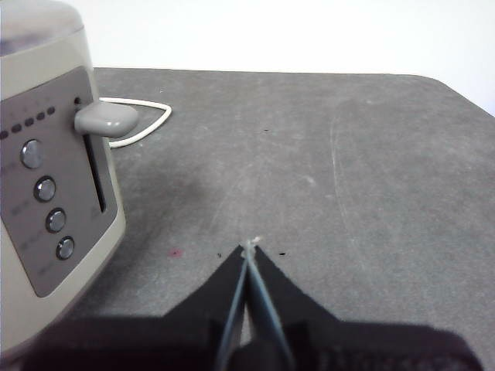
Q1. what correction lines the end effector up with the button at pixel column 45, row 188? horizontal and vertical
Reply in plain English.
A1. Translate 10.7 cm left and 0.5 cm up.

Q2. fingertips to the button at pixel column 45, row 188, forward component along the gripper's axis only? Reply in plain English.
A2. 5.2 cm from the fingertips.

